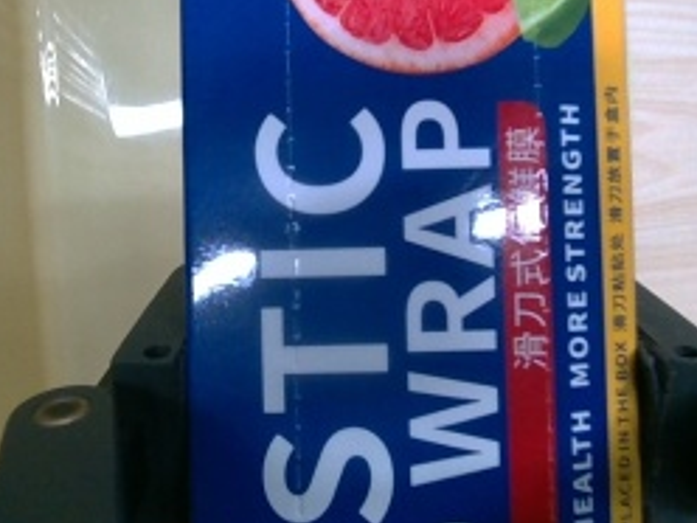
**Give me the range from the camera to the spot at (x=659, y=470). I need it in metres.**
0.073 metres.

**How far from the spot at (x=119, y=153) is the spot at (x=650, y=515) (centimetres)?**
22.3 centimetres.

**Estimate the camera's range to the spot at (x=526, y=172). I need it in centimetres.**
7.0 centimetres.

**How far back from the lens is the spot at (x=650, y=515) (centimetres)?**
7.5 centimetres.

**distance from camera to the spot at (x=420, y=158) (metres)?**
0.069 metres.

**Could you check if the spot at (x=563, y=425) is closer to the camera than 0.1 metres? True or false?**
True.

